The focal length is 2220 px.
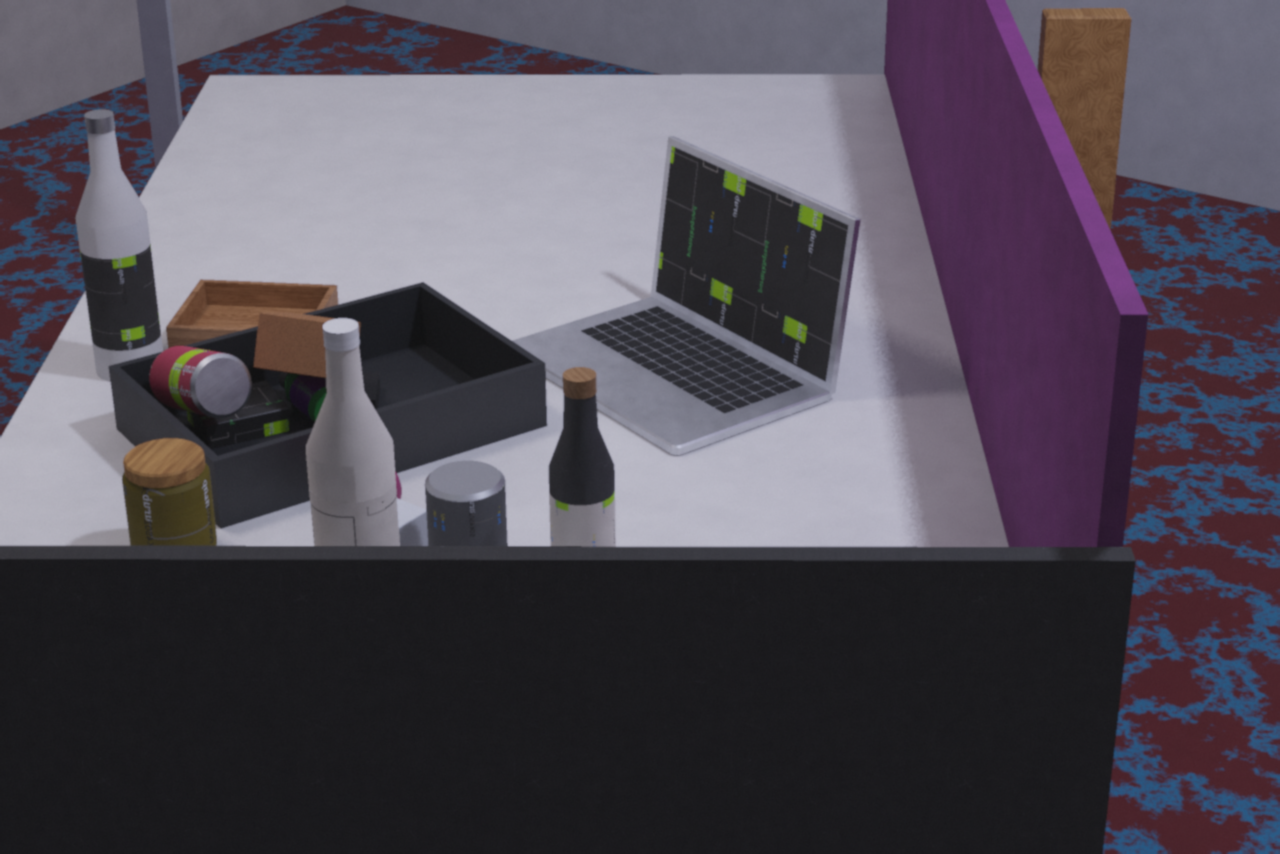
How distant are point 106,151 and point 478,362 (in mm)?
457

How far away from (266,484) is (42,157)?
3.293 m

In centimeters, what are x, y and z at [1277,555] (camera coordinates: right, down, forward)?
(102.9, 20.8, 357.9)

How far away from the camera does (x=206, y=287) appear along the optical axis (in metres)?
2.636

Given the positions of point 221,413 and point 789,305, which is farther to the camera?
point 789,305

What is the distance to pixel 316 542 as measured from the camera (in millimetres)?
1958

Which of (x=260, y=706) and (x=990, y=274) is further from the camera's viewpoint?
(x=990, y=274)

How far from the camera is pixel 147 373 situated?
7.724ft

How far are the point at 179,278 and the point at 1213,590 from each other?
1711mm

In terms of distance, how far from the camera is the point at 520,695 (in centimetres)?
171.0

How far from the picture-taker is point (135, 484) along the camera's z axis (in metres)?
2.076

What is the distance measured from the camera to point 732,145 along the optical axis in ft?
10.257

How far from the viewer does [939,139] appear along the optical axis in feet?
8.848

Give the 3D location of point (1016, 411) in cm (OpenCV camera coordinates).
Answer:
(35.5, -1.5, 209.0)

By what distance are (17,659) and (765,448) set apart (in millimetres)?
883

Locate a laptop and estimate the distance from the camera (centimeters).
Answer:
(720, 310), 253.7 centimeters

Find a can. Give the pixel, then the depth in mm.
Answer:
(200, 381), 2228 mm

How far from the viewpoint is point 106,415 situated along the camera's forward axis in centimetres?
239.7

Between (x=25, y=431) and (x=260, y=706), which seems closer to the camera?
(x=260, y=706)
